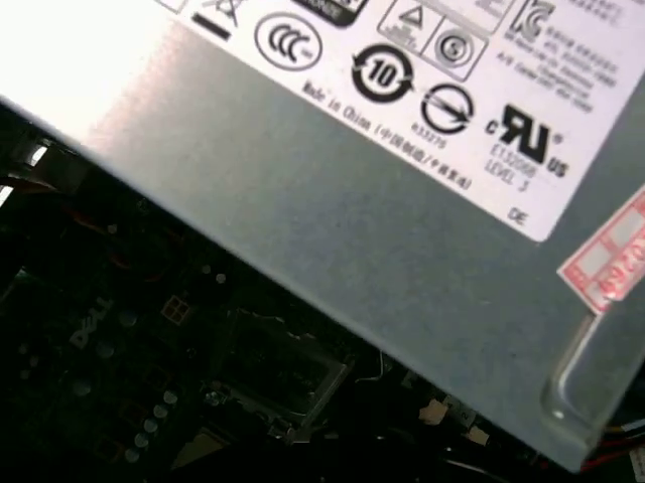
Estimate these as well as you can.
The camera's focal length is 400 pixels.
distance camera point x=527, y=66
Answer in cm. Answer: 4.4 cm
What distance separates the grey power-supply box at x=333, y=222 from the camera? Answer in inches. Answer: 1.7 in
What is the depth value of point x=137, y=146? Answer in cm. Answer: 4.4 cm
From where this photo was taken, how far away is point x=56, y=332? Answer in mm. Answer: 178 mm
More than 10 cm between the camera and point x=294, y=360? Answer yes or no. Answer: Yes
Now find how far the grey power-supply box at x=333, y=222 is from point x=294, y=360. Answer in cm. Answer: 14.8 cm
